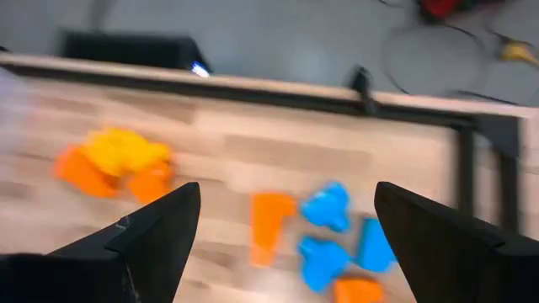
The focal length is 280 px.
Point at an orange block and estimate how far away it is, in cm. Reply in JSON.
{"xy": [354, 290], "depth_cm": 33.6}
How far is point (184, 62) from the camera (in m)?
0.82
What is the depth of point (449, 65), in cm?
128.6
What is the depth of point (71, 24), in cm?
156.7
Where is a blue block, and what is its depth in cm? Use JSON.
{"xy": [324, 207], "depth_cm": 36.3}
